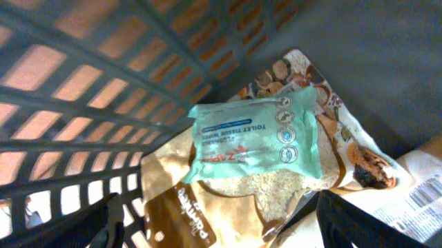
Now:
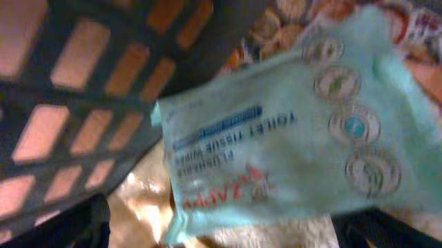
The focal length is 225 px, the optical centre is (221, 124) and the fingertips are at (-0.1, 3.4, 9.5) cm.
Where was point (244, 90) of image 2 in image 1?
[245, 110]
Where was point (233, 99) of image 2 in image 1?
[238, 113]
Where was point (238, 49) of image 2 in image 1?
[247, 87]
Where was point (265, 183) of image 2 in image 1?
[245, 154]
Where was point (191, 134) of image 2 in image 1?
[214, 125]
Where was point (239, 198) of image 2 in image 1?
[232, 160]
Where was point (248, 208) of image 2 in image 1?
[235, 165]
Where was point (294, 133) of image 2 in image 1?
[263, 133]
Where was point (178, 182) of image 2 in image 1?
[201, 148]
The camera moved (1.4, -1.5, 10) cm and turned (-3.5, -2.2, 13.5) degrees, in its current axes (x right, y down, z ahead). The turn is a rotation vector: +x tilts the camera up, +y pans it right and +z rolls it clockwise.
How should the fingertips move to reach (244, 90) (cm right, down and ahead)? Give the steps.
In image 1: (245, 110)
Lens distortion: small
Without the rotation = (245, 110) rotated by (3.5, 2.2, -13.5) degrees = (248, 90)
Parallax in x = 248 - 244 = 4 px, too small to triangulate
Depth ≈ 9.2 cm
Right of the camera = (x - centre x) · depth / focal length = (244 - 221) · 9.2 / 225 = 0.9 cm
Down from the camera = (y - centre y) · depth / focal length = (90 - 124) · 9.2 / 225 = -1.4 cm
Offset = (right, down, depth) - fingertips = (0.9, -1.4, 9.2) - (-0.1, 3.4, 9.5) = (1.0, -4.8, -0.3) cm
Is that point where the fingertips would close? no
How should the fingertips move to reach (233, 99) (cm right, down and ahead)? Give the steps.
In image 1: (238, 113)
Lens distortion: small
Without the rotation = (238, 113) rotated by (3.5, 2.2, -13.5) degrees = (242, 95)
Parallax in x = 242 - 233 = 9 px, too small to triangulate
Depth ≈ 9.4 cm
Right of the camera = (x - centre x) · depth / focal length = (233 - 221) · 9.4 / 225 = 0.5 cm
Down from the camera = (y - centre y) · depth / focal length = (99 - 124) · 9.4 / 225 = -1.0 cm
Offset = (right, down, depth) - fingertips = (0.5, -1.0, 9.4) - (-0.1, 3.4, 9.5) = (0.6, -4.4, -0.1) cm
Is that point where the fingertips would close? no
